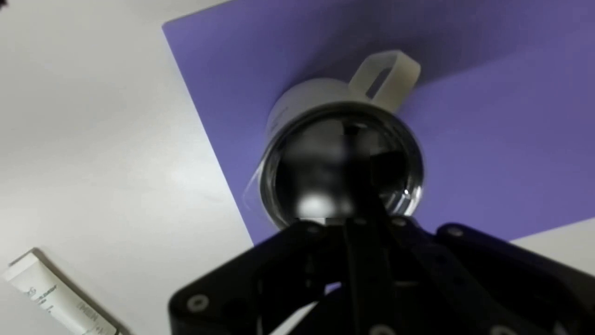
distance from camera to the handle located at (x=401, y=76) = 17.6 centimeters.
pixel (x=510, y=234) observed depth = 31.0 centimeters.
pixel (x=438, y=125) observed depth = 26.9 centimeters.
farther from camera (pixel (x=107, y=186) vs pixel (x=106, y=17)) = Pixel (x=107, y=186).
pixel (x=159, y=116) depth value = 25.5 centimeters.
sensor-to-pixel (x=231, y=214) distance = 29.0 centimeters.
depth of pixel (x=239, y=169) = 27.3 centimeters.
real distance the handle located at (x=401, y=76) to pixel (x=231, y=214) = 18.1 centimeters.
